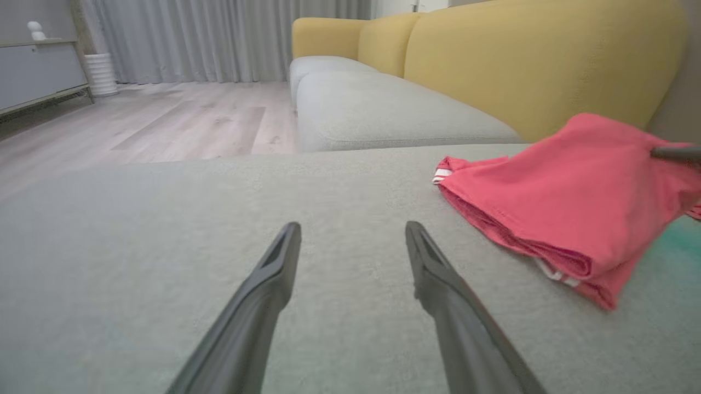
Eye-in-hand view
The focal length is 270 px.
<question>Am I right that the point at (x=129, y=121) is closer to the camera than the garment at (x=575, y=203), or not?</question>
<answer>No</answer>
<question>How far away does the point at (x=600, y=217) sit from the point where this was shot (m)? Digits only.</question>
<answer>0.212</answer>
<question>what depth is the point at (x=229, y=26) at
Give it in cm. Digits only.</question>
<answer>294.3</answer>
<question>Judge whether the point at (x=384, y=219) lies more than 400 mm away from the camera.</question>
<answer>No</answer>
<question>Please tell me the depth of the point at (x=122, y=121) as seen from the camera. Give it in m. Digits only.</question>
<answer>1.739</answer>
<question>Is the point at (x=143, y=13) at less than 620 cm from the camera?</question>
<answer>Yes</answer>
